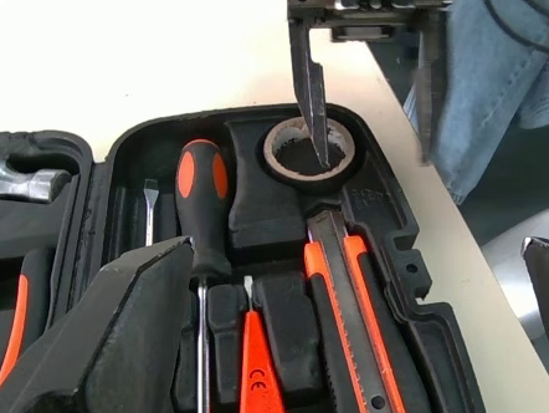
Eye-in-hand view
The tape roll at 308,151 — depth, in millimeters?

271mm.

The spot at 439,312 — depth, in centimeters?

18.9cm.

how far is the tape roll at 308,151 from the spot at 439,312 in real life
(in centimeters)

11.9cm.

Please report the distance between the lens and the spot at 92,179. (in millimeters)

255mm.

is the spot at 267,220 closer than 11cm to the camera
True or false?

False.

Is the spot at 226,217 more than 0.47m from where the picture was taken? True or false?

False.

